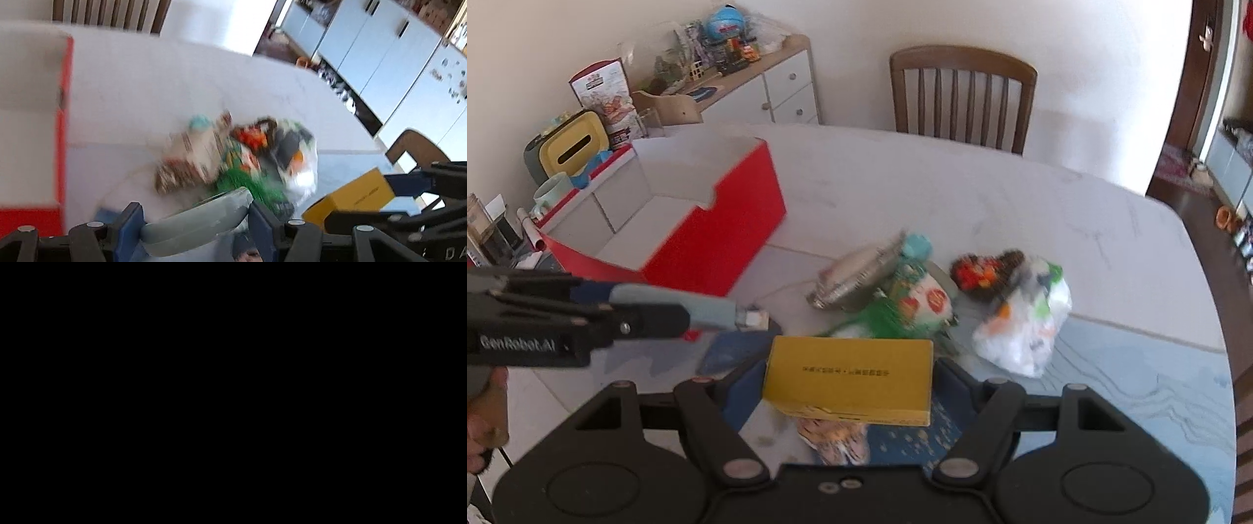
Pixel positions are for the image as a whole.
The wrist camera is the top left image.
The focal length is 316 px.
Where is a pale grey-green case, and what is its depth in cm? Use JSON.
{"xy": [199, 224], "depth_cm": 12.5}
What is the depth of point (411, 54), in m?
1.772
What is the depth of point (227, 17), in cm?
138.1
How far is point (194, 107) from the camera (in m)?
0.473
